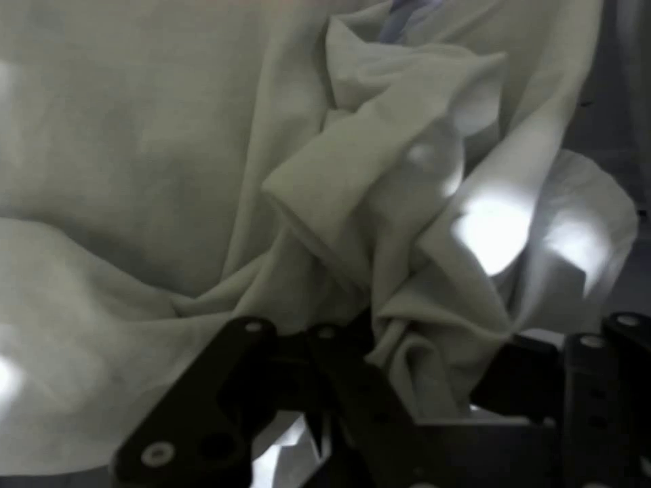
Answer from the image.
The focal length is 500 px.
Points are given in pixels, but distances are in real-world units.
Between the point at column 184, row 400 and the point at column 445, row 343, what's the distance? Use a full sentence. The point at column 184, row 400 and the point at column 445, row 343 sit about 0.064 metres from each other.
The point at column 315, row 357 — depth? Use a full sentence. From the viewpoint of this photo, the point at column 315, row 357 is 0.108 metres away.
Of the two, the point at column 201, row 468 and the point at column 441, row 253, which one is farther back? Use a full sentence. Of the point at column 201, row 468 and the point at column 441, row 253, the one with the larger depth is the point at column 441, row 253.
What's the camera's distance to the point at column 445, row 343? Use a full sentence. The camera's distance to the point at column 445, row 343 comes out to 0.124 metres.
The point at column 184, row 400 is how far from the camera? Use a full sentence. The distance between the lens and the point at column 184, row 400 is 0.095 metres.
